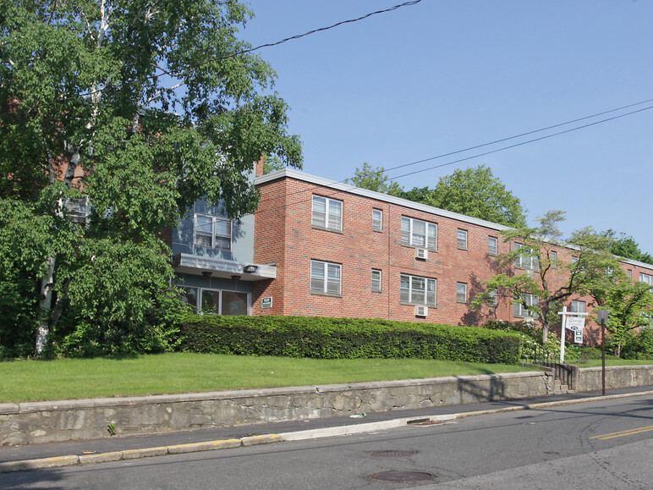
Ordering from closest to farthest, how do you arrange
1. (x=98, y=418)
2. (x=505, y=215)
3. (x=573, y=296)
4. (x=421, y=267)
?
(x=98, y=418)
(x=421, y=267)
(x=573, y=296)
(x=505, y=215)

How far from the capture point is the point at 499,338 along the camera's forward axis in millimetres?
27743

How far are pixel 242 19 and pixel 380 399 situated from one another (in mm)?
11981

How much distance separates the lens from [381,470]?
9290 mm

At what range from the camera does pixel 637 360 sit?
37.6 meters

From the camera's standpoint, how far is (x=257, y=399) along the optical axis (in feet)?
48.6

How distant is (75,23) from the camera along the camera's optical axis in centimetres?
2077

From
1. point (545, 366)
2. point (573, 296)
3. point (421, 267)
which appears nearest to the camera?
point (545, 366)

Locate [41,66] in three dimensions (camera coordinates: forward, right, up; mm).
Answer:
(17688, -7118, 4474)

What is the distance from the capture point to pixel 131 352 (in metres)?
21.7

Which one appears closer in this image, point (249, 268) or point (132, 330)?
point (132, 330)

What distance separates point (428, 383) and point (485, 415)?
6.67ft

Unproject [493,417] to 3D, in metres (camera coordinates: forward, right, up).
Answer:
(16.80, 4.15, -4.28)

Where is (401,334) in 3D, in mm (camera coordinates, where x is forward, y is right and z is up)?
(25236, 2781, -3315)

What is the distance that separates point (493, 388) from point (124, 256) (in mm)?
11926

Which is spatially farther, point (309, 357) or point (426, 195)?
point (426, 195)

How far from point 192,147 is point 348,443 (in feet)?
33.9

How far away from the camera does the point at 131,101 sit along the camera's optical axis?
68.0 feet

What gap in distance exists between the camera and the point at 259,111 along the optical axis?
2089cm

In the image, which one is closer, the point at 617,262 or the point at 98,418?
the point at 98,418

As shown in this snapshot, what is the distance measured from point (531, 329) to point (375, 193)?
503 inches

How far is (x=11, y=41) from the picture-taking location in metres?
17.9

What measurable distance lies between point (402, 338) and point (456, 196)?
117ft
